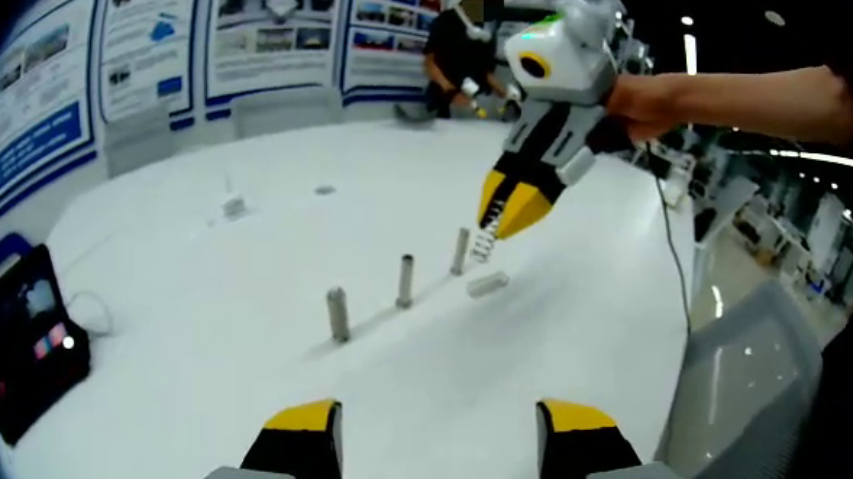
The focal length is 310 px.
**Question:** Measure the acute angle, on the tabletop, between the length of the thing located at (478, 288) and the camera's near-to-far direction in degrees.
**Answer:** 58

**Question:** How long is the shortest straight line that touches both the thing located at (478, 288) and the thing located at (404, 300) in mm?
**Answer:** 67

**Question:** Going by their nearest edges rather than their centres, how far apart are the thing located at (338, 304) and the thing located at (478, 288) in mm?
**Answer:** 139

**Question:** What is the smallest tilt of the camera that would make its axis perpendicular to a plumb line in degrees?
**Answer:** 31

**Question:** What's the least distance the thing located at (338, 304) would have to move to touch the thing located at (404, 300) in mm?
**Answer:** 62

